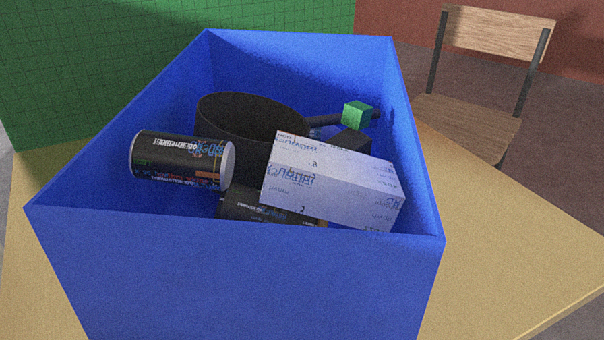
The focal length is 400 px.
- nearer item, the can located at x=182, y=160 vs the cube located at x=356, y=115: can
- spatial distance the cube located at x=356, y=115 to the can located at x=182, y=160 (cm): 28.8
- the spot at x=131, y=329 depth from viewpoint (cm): 49.3
